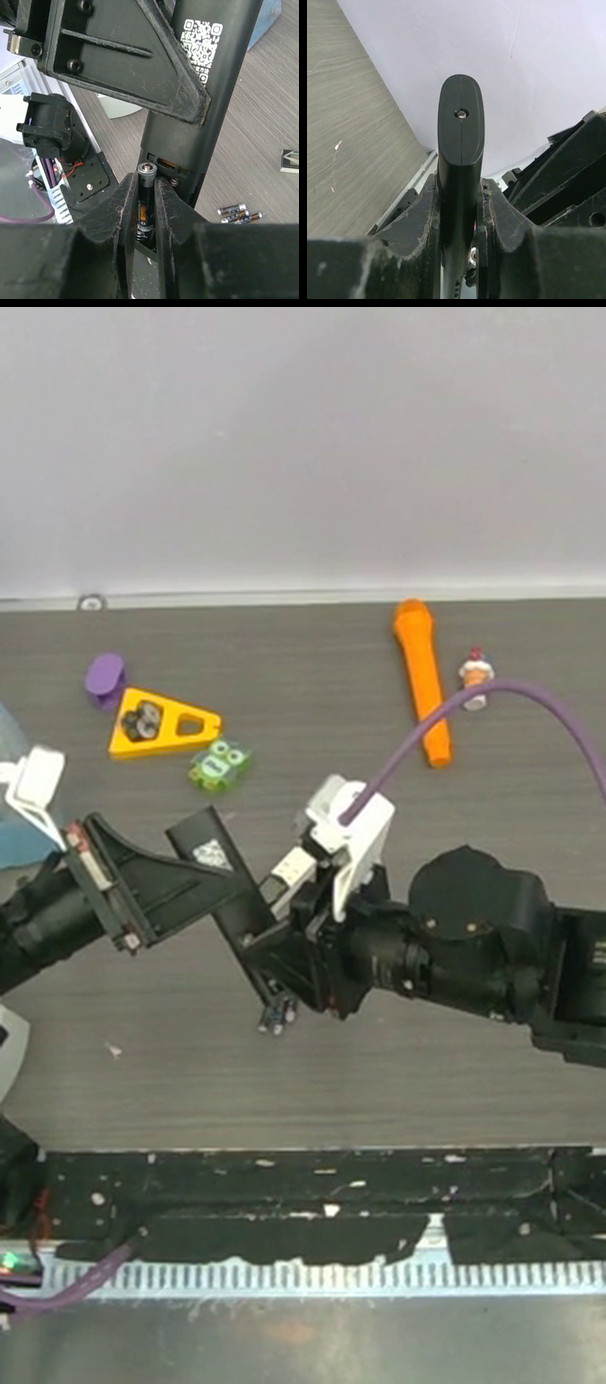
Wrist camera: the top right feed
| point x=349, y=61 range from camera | 70.9 centimetres |
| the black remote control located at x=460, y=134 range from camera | 9.5 centimetres |
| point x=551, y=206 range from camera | 19.1 centimetres |
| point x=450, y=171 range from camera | 9.4 centimetres |
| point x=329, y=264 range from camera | 3.2 centimetres |
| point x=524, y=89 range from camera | 78.6 centimetres |
